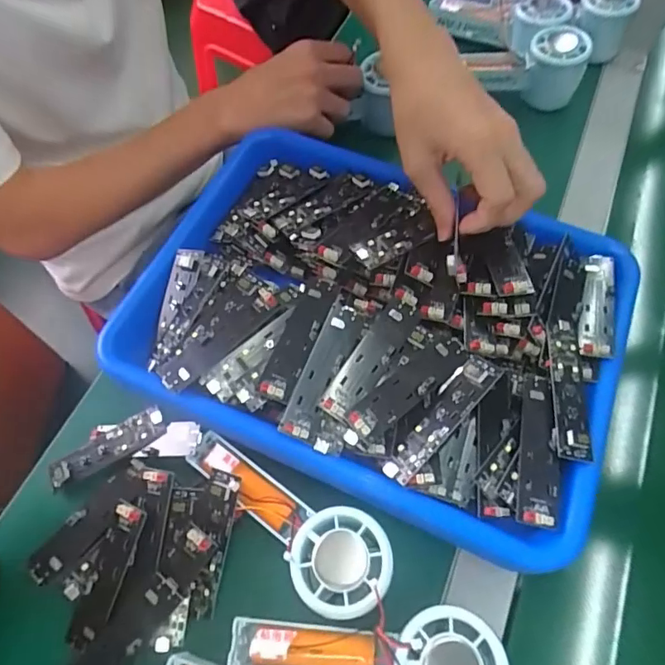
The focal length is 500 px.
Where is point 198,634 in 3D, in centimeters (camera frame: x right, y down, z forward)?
(-8.4, 19.1, 31.8)

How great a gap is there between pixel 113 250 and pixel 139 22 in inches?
10.11

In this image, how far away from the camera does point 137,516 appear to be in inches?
12.53

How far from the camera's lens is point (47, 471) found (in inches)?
14.27

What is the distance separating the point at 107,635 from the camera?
311mm

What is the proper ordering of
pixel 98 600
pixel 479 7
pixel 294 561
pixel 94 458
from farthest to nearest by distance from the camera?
pixel 479 7
pixel 94 458
pixel 98 600
pixel 294 561

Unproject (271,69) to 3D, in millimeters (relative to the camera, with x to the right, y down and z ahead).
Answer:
(-54, -234, 447)

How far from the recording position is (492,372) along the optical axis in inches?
12.06

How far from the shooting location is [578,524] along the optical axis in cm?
28.9

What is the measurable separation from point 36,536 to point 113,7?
0.53 metres

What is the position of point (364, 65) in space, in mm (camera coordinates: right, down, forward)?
(30, -253, 477)

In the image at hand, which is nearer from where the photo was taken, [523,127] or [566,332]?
[566,332]

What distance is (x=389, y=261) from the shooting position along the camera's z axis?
35.6cm

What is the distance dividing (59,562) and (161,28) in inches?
21.94

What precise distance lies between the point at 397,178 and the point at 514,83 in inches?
8.84

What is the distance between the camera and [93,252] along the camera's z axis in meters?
0.62

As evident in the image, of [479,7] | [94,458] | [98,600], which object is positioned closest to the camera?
[98,600]

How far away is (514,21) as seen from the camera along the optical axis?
53.6 centimetres

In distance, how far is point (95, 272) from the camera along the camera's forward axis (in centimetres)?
63.8

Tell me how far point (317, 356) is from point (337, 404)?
0.04 meters

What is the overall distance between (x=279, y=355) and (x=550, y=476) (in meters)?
0.18

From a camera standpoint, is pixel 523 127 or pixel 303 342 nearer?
pixel 303 342

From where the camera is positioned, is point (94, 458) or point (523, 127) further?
point (523, 127)
